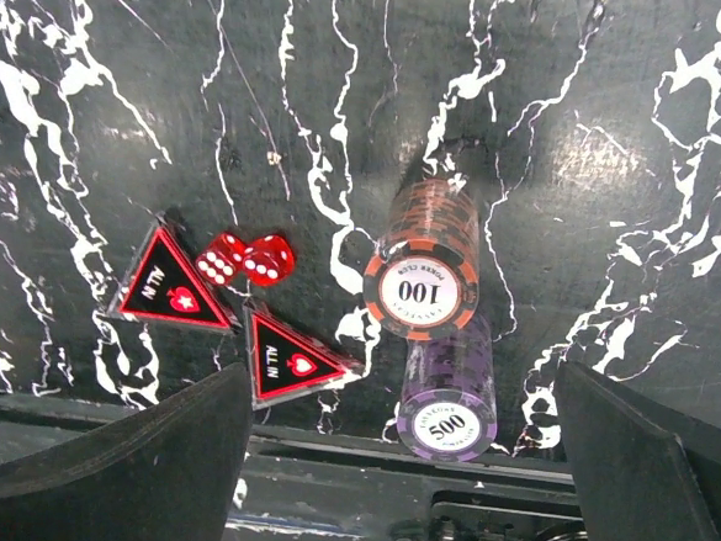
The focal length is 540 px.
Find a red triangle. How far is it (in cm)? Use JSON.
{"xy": [169, 296], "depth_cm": 26.7}
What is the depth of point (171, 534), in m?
0.10
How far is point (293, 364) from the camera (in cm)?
28.2
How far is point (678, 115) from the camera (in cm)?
20.6
